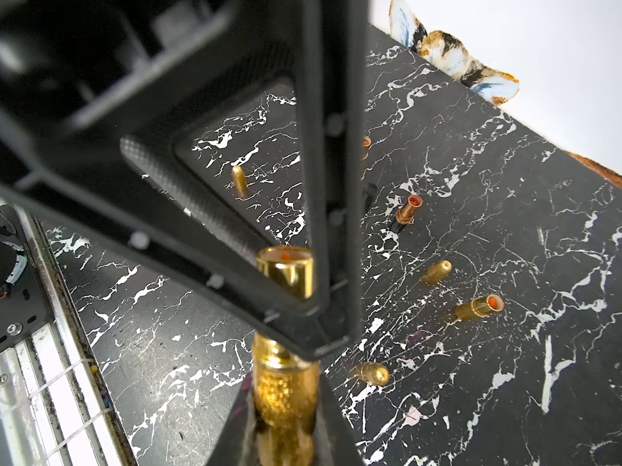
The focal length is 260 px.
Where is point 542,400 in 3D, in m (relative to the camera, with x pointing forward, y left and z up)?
(0.306, -0.250, -0.170)

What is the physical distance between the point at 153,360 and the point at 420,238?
0.373 metres

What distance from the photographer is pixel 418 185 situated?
1.358 ft

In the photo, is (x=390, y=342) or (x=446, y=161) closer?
(x=390, y=342)

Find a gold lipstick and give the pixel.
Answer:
(285, 399)

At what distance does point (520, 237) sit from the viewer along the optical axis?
0.387 meters

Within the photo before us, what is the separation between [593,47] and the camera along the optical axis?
398 mm

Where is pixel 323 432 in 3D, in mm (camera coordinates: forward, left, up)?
(66, -3, -47)

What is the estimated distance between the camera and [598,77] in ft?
1.343

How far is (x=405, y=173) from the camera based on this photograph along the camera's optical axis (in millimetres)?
423

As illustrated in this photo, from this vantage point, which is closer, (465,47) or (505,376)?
(505,376)

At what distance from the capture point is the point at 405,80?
511 mm

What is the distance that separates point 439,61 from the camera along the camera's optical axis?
0.552 metres

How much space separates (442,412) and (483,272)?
6.75 inches

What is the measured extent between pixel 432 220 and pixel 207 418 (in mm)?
370

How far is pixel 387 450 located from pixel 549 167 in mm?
451

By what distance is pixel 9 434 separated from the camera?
0.831 ft

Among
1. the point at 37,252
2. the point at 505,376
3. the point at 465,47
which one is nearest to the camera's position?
the point at 505,376
